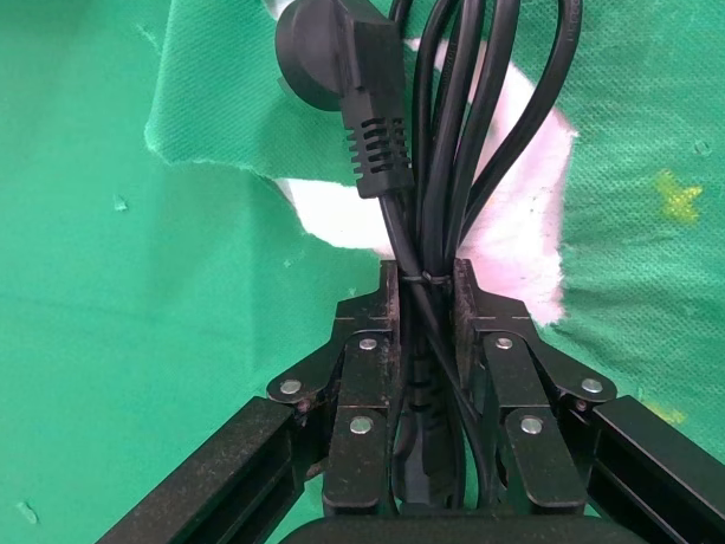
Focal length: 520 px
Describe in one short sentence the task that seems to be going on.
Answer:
The gripper is grasping a bundled black cable.
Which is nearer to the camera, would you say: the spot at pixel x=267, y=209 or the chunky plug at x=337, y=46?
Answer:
The chunky plug at x=337, y=46 is closer to the camera.
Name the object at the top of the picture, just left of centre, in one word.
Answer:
Plug
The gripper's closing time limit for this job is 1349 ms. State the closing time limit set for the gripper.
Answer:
1349 ms
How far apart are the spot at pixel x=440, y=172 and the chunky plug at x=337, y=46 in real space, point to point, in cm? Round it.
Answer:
Best guess: 4 cm.
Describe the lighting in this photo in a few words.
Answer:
Bright and fairly even
